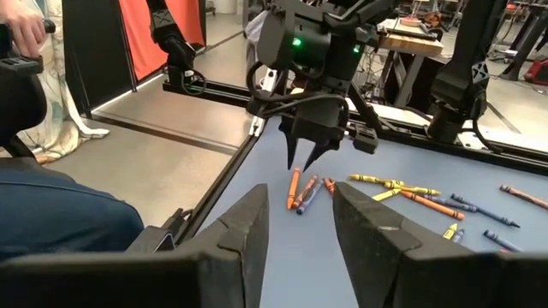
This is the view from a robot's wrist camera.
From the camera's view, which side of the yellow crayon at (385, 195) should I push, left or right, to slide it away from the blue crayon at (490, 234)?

right

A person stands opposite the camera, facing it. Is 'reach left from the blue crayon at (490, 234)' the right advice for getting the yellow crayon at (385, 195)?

no

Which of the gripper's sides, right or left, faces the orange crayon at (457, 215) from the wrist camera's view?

right

